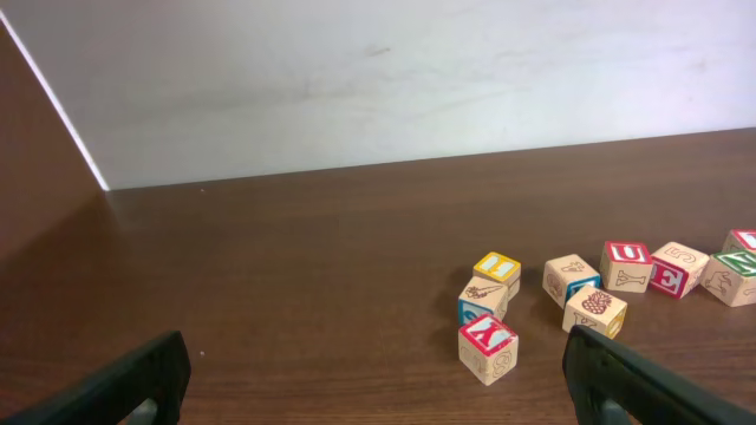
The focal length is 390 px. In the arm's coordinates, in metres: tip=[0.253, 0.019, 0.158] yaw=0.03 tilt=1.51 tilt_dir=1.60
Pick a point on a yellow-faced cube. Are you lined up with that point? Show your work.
Yellow-faced cube: at (594, 308)
Going straight down, the gripper lands: below the image
Offset right in the image ≈ 0.140 m
Offset up in the image ≈ 0.139 m
Image right, in the arm's axes = (cos(yaw), sin(yaw)) = (cos(0.03), sin(0.03)) = (1.000, 0.030)
Image up, in the arm's axes = (-sin(yaw), cos(yaw)) = (-0.030, 1.000)
Move = offset right × image right + offset up × image up = 0.140 × (1.000, 0.030) + 0.139 × (-0.030, 1.000) = (0.136, 0.143) m
New position = tip + move = (0.253, 0.019) + (0.136, 0.143) = (0.389, 0.162) m
Distance to move = √(0.136² + 0.143²) = 0.197 m
Lined up (within 0.02 m)? 0.197 ≥ 0.02, so no
